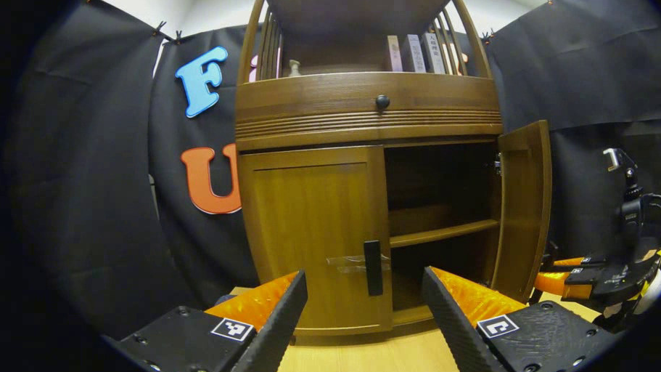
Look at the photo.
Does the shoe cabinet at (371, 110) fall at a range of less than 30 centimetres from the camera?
No
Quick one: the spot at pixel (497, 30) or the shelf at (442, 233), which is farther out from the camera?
The spot at pixel (497, 30)
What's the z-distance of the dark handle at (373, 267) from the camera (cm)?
~40.0 centimetres
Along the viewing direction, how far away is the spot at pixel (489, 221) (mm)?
~430 millimetres
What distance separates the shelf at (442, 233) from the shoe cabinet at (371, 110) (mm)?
~309 millimetres
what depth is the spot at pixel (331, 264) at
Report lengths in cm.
~42.8 centimetres
